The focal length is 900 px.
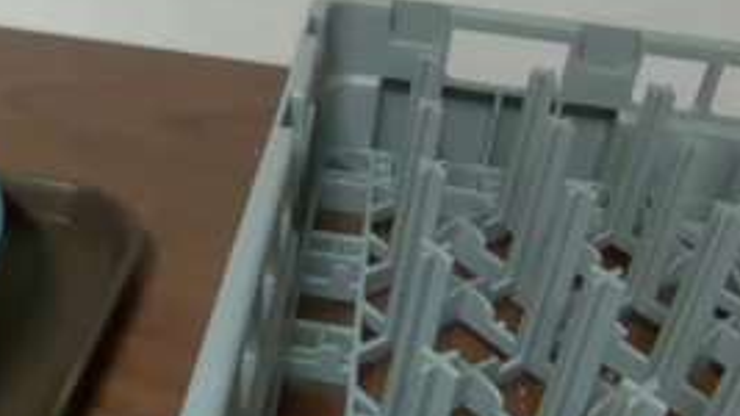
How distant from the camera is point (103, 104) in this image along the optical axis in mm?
535

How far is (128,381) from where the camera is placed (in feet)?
1.122

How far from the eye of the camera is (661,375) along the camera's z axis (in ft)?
1.197

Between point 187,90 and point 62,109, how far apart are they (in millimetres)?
82

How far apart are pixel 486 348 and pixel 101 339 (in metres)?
0.158

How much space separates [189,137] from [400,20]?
145 mm

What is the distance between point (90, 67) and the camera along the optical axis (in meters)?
0.574

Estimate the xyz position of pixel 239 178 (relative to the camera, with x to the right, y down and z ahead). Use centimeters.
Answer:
(-7.2, -1.6, 48.4)

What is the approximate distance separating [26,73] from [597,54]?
0.347 m

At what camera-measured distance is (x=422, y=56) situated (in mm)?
456

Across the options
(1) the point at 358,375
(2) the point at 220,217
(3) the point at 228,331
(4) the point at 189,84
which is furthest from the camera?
(4) the point at 189,84

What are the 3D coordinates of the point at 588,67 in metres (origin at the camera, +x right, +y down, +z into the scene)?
(0.105, -0.069, 0.453)

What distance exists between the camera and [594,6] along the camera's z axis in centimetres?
58.9

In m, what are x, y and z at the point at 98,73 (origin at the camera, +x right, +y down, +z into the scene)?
(-0.177, -0.088, 0.568)

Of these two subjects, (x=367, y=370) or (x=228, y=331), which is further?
(x=367, y=370)

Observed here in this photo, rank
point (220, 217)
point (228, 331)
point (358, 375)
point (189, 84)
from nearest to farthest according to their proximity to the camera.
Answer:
point (228, 331)
point (358, 375)
point (220, 217)
point (189, 84)

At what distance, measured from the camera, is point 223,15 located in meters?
0.602

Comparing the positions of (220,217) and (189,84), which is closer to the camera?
(220,217)

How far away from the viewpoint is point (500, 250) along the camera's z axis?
45.0cm

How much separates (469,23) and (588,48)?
58 millimetres

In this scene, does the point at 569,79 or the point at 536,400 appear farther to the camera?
the point at 569,79

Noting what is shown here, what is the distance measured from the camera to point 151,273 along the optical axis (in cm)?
40.3

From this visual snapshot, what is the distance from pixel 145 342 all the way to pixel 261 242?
13.2 cm
